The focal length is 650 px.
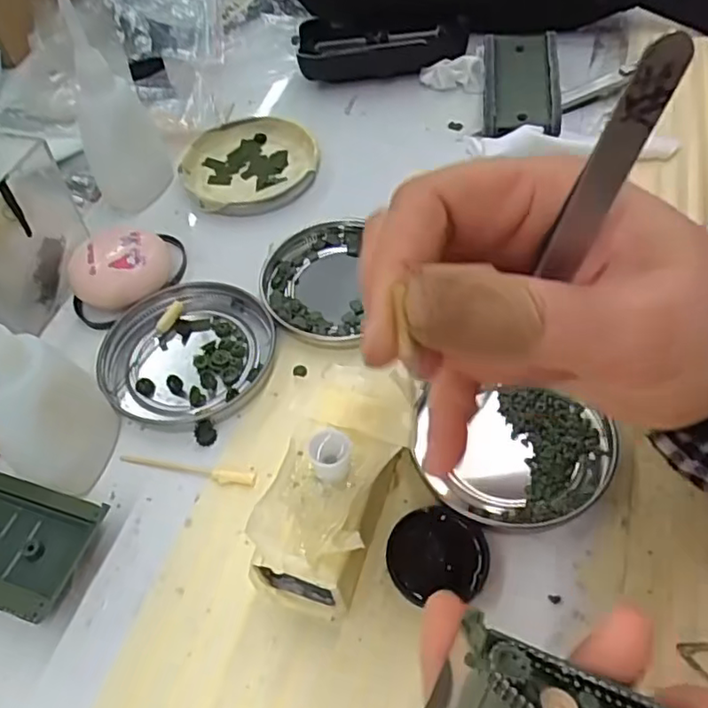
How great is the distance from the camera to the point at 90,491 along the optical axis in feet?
0.86

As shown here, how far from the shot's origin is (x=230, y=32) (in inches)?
19.19

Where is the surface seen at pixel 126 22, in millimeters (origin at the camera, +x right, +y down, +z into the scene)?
(-157, -228, 444)

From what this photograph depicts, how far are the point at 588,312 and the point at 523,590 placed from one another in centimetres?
12.3

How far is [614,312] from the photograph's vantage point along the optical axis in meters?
0.15

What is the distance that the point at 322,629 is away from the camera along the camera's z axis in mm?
225

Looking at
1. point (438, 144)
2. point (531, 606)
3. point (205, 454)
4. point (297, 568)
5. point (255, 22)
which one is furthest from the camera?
point (255, 22)

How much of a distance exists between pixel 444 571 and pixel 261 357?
0.413ft

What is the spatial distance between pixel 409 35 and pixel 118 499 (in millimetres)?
357

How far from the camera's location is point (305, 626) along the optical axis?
226 millimetres

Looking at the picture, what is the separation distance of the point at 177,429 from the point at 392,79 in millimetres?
283

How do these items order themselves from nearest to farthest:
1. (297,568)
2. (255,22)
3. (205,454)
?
(297,568)
(205,454)
(255,22)

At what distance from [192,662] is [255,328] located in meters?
0.14

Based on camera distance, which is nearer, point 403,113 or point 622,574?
point 622,574

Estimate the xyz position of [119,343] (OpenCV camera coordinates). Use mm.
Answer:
(-110, -5, 302)

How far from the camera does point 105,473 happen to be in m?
0.27

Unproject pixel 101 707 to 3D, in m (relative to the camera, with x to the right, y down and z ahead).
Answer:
(-0.084, 0.118, 0.215)

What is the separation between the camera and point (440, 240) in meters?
0.15

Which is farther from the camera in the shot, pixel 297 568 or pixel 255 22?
pixel 255 22

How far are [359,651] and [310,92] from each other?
347mm

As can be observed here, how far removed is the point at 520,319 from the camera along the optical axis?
146mm

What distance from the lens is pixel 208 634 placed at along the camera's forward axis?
22.7 centimetres

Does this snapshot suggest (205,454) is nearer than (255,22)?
Yes
